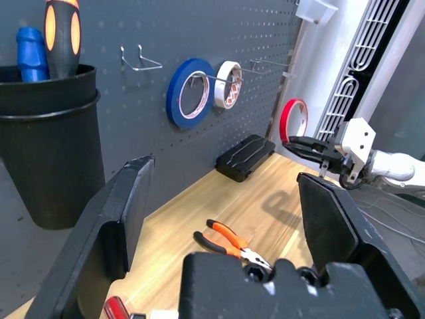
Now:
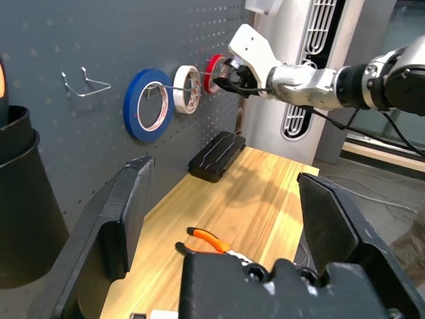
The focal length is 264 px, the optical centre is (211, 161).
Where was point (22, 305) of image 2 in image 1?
[49, 257]
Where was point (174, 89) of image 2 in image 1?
[217, 80]
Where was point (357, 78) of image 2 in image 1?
moved
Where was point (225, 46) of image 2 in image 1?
[270, 50]
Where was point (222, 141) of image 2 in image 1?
[251, 144]
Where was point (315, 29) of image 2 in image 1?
[362, 45]
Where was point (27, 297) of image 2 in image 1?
[55, 251]
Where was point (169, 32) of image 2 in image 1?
[220, 27]
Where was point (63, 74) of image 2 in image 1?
[122, 48]
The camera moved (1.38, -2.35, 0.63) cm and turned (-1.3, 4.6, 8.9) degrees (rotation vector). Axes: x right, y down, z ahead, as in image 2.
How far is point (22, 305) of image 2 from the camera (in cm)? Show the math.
Match in image 1: (49, 257)
Lens distortion: small
Corrected for the turn = (49, 257) rotated by (1.3, -4.6, -8.9) degrees = (38, 282)
Shift in y = 282 - 305 = -23 px
Pixels from centre = 282 - 161 = 121 px
Depth = (focal length × move down - pixels from centre × move ahead) / shift = (264 × (-2.35) - 121 × 0.63) / (-23) = (-620.4 - 76.23) / (-23) = -696.63 / (-23) = 30.3 cm
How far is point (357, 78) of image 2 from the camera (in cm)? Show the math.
Match in image 1: it moved, so can't triangulate
Depth ≈ 37.8 cm
